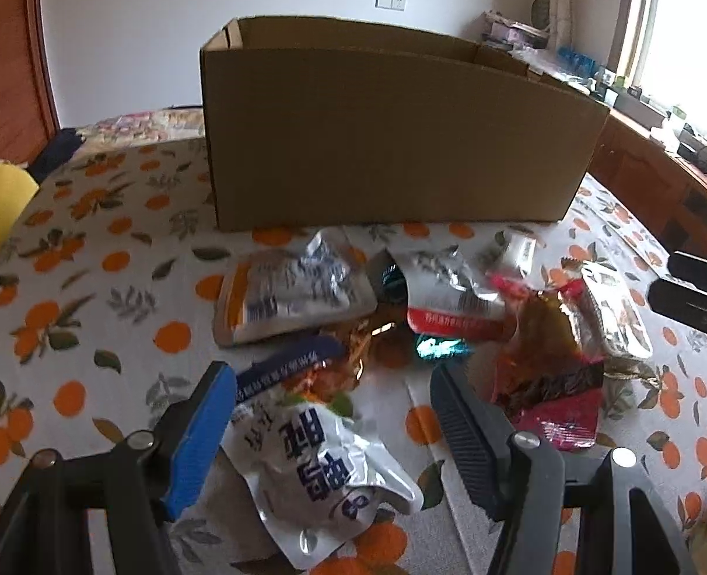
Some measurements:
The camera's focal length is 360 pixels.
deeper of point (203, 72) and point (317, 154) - point (317, 154)
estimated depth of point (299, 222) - 24 cm
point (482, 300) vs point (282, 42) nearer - point (482, 300)
